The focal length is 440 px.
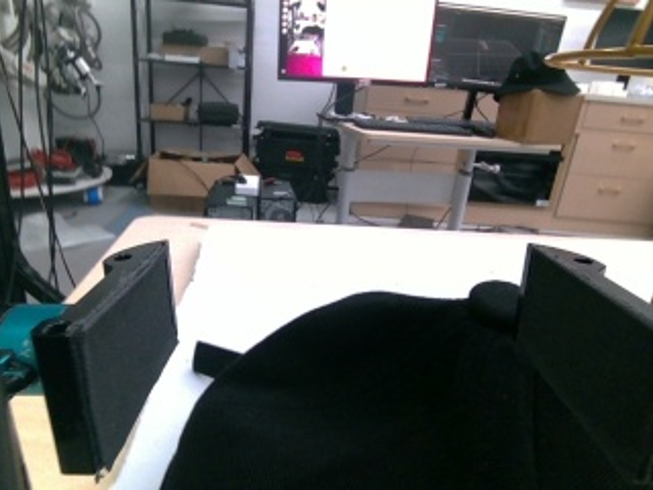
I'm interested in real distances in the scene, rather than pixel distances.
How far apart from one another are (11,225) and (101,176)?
167.9 centimetres

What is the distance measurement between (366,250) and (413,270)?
5.8 cm

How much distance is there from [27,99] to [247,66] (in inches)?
50.75

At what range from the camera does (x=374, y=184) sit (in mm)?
2006

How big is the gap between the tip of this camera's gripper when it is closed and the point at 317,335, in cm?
3.5

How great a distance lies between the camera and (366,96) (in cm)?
253.2

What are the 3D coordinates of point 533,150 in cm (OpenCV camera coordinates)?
(72.8, -33.5, 159.7)

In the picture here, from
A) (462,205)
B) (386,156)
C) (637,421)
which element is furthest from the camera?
(386,156)

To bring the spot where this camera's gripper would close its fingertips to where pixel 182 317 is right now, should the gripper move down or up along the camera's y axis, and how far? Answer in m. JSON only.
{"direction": "down", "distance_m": 0.043}

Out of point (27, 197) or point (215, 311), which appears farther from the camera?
point (27, 197)

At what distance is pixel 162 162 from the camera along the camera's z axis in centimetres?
243.6

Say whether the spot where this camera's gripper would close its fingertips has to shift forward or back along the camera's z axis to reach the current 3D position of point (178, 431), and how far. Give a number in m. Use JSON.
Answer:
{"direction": "forward", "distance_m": 0.091}

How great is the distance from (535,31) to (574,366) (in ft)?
7.077

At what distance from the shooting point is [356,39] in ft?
5.540

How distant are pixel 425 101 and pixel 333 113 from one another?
0.925 metres

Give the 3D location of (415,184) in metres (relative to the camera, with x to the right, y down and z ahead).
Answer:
(0.398, -0.272, 2.028)

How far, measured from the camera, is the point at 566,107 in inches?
64.04

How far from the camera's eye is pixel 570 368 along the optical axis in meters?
0.079

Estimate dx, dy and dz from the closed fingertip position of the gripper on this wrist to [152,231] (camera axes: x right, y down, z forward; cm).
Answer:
(-20.2, -2.2, 38.0)

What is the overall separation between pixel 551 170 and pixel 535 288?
3.119 meters

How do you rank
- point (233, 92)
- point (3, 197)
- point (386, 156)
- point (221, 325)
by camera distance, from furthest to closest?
point (233, 92) → point (386, 156) → point (3, 197) → point (221, 325)

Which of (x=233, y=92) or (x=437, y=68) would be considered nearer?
(x=437, y=68)

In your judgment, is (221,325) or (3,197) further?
(3,197)

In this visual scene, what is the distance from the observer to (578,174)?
281.3cm

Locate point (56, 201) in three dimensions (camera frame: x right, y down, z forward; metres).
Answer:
(-1.531, -0.249, 2.417)

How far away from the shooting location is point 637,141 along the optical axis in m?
2.752

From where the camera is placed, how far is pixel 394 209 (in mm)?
2791
